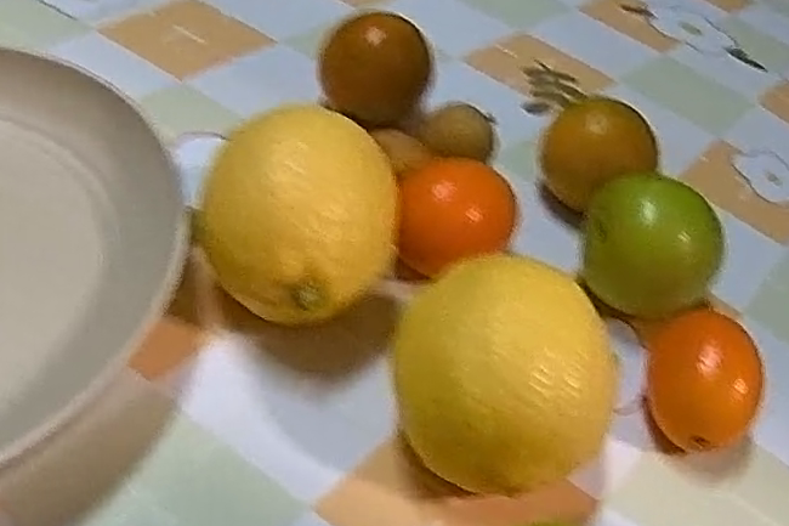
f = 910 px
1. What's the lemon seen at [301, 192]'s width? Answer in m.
~0.054 m
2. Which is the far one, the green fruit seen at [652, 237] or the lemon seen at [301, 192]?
the green fruit
